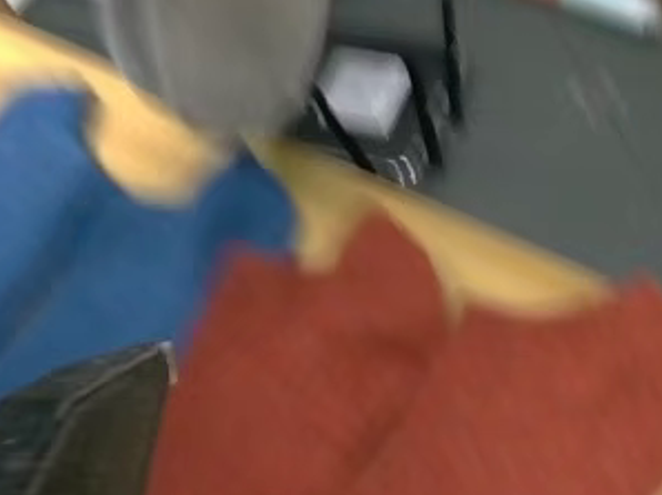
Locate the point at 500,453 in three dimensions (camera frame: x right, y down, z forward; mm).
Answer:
(57, 70, 287)

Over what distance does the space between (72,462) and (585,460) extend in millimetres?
234

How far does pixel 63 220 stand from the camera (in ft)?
1.28

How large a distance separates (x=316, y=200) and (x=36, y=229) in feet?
0.41

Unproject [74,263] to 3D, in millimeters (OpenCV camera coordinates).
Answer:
(-110, 7, 383)

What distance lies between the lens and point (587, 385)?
292 mm

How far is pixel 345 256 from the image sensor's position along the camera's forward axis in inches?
13.58

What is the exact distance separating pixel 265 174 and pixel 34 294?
0.11 meters

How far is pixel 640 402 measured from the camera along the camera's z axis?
0.926 ft

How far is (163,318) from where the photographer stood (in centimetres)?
34.8

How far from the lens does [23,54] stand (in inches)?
18.14

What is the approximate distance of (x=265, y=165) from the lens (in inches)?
15.03

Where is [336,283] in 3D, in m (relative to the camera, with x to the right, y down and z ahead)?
(0.003, 0.014, 0.340)

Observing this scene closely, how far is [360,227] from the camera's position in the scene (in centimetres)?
35.0

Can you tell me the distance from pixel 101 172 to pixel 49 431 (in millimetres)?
337

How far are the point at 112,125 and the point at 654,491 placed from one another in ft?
0.95

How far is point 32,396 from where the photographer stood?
0.08 metres
